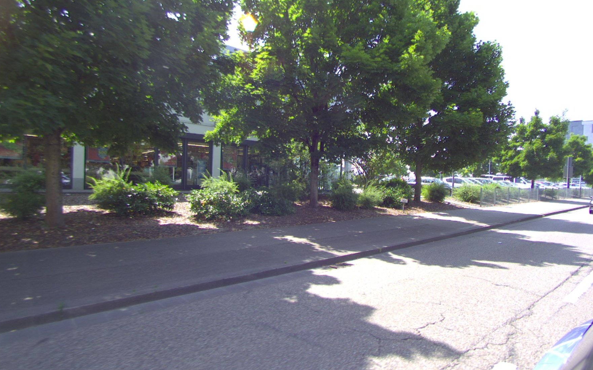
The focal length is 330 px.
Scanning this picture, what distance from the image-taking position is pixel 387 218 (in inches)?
486

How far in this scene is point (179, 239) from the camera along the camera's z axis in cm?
716

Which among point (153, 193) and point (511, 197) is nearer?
point (153, 193)

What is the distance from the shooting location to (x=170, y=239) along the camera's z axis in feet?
23.5

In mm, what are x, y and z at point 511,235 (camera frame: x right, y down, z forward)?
(6682, 1496, 10434)

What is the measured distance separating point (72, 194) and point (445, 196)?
67.0 feet

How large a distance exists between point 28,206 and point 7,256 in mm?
2985

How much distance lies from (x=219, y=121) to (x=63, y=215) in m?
5.51

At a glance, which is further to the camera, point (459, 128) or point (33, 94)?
point (459, 128)

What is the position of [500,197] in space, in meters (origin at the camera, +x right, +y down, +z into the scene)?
(13.18, 0.78, 21.74)

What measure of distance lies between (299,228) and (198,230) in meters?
2.76

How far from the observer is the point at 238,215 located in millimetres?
10226

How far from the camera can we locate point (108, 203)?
9.63m

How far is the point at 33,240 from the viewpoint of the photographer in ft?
20.5

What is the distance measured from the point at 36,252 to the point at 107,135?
11.8 ft

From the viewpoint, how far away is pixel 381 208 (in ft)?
48.6

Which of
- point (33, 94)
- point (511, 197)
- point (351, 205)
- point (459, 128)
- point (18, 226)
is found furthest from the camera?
point (511, 197)

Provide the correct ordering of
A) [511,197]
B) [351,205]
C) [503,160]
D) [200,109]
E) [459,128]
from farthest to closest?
[503,160] > [511,197] > [459,128] > [351,205] > [200,109]

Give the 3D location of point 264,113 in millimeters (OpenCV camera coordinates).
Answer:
(-1018, -2169, 10477)

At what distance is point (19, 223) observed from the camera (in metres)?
7.45

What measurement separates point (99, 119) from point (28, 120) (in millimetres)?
3051

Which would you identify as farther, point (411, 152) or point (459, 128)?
point (411, 152)

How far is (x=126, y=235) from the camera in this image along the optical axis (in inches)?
285
